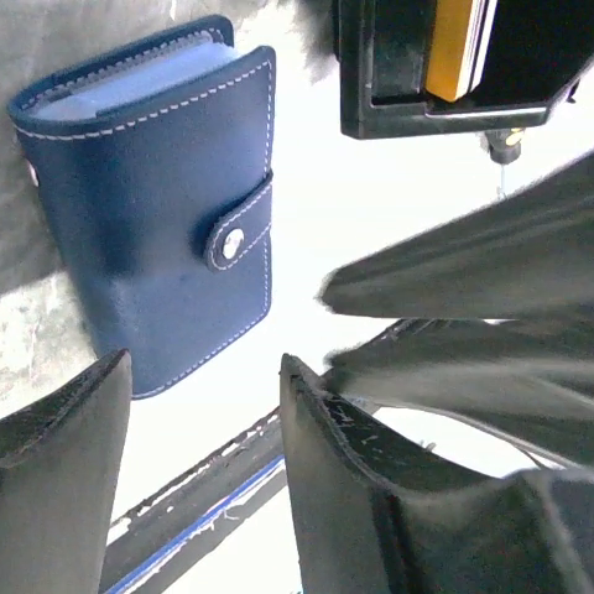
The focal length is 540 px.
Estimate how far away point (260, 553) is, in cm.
49.4
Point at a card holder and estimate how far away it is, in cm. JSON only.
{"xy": [149, 160], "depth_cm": 13.0}
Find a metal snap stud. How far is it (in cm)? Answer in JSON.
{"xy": [233, 241], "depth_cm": 16.5}
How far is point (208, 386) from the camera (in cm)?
27.4
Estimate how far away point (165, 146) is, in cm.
13.1
